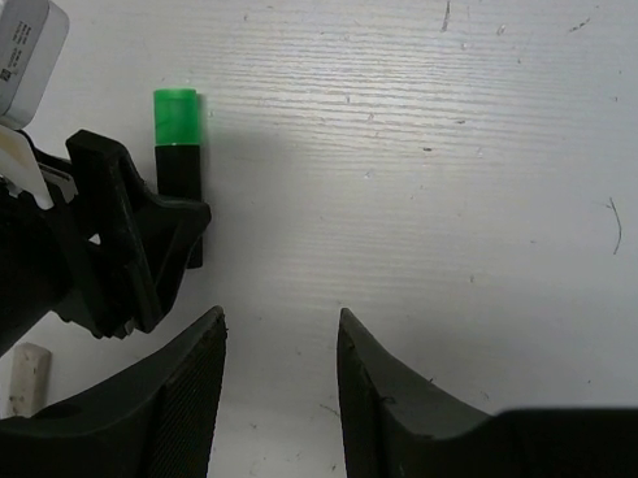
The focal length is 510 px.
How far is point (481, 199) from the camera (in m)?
0.270
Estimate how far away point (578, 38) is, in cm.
24.9
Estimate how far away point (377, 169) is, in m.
0.281
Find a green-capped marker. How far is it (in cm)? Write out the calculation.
Position in the image: (178, 112)
Opposite edges: (156, 144), (200, 143)
Apparent size = √((200 − 156)² + (144 − 143)²) = 44 px
True size ≈ 2.6 cm
Distance = focal length × true size / apparent size = 510 × 2.6 / 44 = 30.1 cm
